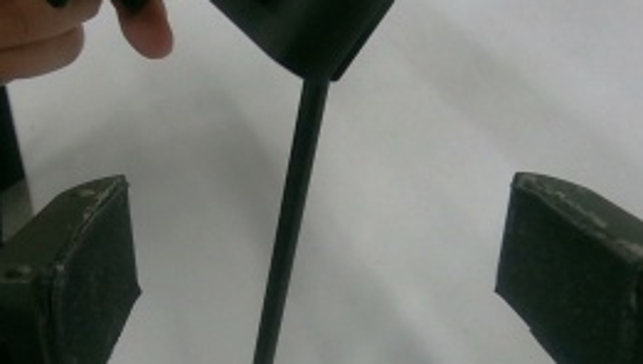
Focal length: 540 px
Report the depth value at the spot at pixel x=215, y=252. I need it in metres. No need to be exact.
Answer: roughly 0.23 metres
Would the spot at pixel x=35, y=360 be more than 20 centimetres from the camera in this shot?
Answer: no
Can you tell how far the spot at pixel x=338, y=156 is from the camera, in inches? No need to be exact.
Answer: roughly 9 inches
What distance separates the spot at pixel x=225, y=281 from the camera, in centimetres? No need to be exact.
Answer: roughly 22 centimetres
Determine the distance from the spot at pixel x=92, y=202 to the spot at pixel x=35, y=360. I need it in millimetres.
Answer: roughly 28 millimetres
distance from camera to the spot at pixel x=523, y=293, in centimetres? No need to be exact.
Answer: roughly 10 centimetres
